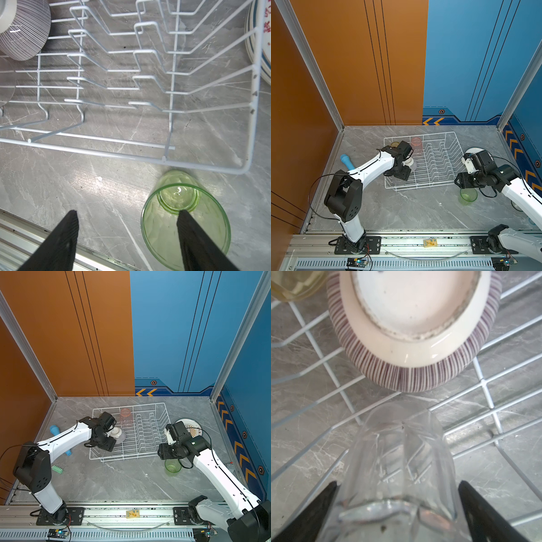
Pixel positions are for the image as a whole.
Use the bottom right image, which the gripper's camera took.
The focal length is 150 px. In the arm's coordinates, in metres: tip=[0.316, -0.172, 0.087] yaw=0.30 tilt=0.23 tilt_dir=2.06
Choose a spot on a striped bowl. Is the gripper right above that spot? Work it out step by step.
Striped bowl: pixel (413, 330)
Where the gripper would land: (400, 436)
Offset right in the picture ≈ 0.008 m
Offset up in the picture ≈ 0.086 m
Picture right, in the arm's axes = (cos(yaw), sin(yaw)) = (cos(0.30), sin(0.30)) = (0.955, 0.296)
Picture up, in the arm's axes = (-sin(yaw), cos(yaw)) = (-0.296, 0.955)
Move = offset right · picture right + offset up · picture up = 0.008 · (0.955, 0.296) + 0.086 · (-0.296, 0.955) = (-0.018, 0.084) m
New position = tip + move = (0.316, -0.172) + (-0.018, 0.084) = (0.298, -0.088) m
Distance to move = √((-0.018)² + 0.084²) = 0.086 m
Lined up (within 0.02 m)? 0.086 ≥ 0.02, so no
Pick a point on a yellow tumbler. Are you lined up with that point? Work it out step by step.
Yellow tumbler: pixel (288, 285)
Where the gripper would land: (400, 436)
Offset right in the picture ≈ -0.073 m
Offset up in the picture ≈ 0.120 m
Picture right, in the arm's axes = (cos(yaw), sin(yaw)) = (cos(0.30), sin(0.30)) = (0.955, 0.296)
Picture up, in the arm's axes = (-sin(yaw), cos(yaw)) = (-0.296, 0.955)
Move = offset right · picture right + offset up · picture up = -0.073 · (0.955, 0.296) + 0.120 · (-0.296, 0.955) = (-0.105, 0.093) m
New position = tip + move = (0.316, -0.172) + (-0.105, 0.093) = (0.211, -0.079) m
Distance to move = √((-0.105)² + 0.093²) = 0.140 m
Lined up (within 0.02 m)? 0.140 ≥ 0.02, so no
